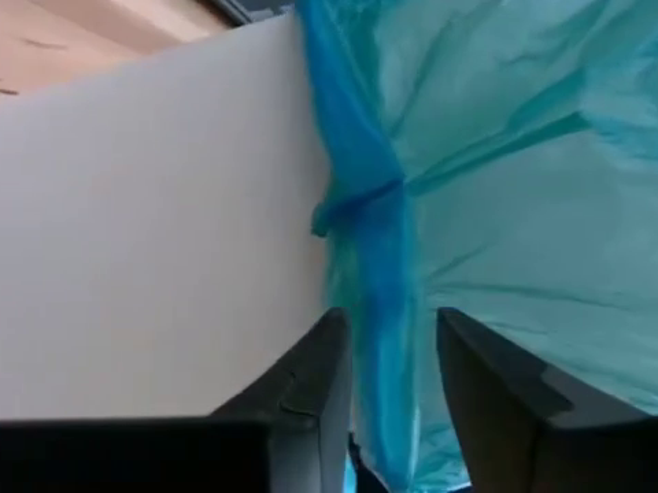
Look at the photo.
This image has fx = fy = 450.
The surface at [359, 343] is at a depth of 11.3 cm.
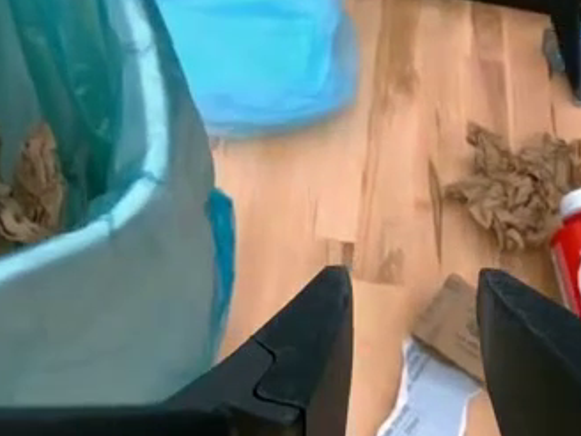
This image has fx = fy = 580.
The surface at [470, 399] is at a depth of 39.9 cm.
